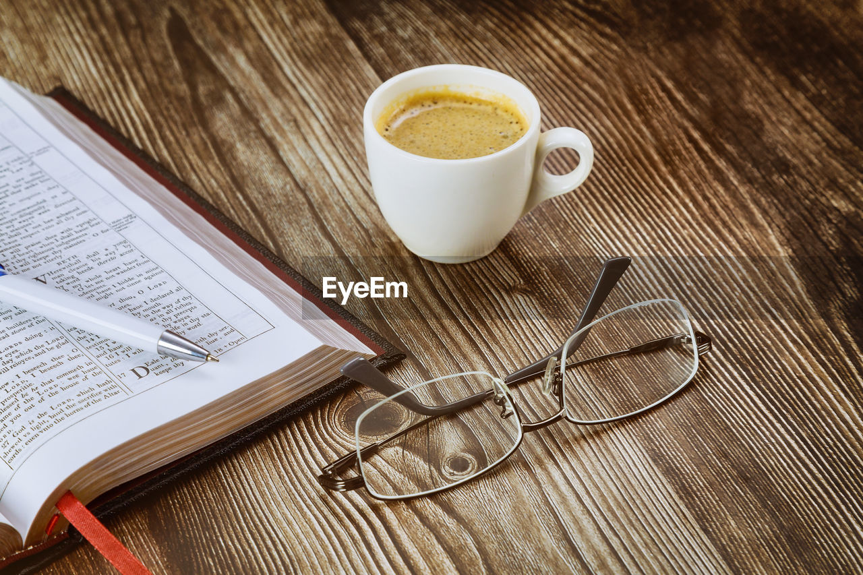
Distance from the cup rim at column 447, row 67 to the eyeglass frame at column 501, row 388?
0.128 m.
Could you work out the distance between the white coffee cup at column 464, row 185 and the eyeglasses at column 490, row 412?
0.079 m.
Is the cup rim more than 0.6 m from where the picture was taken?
No.
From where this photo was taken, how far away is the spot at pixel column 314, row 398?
0.340 m.
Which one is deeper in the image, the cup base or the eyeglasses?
The cup base.
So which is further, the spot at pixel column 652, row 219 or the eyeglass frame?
The spot at pixel column 652, row 219.
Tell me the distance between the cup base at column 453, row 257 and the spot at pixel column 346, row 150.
0.086 m.
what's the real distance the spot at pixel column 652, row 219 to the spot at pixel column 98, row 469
0.232 m.
